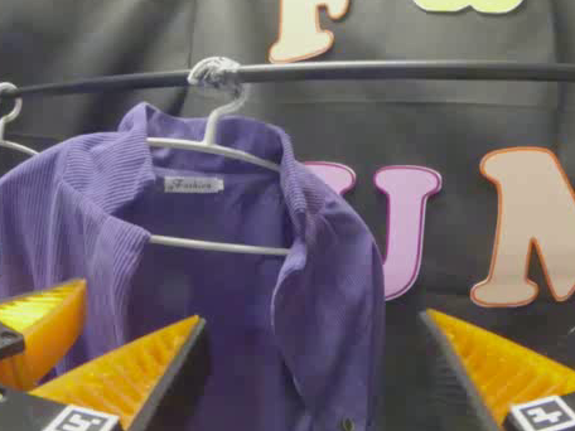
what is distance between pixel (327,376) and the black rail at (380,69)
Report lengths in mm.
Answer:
Best guess: 340 mm.
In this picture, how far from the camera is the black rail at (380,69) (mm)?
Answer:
About 318 mm.
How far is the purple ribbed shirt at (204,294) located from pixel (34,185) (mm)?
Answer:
It's about 193 mm.
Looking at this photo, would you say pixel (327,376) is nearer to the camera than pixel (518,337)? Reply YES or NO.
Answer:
YES.
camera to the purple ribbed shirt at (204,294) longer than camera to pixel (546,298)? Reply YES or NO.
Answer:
NO.
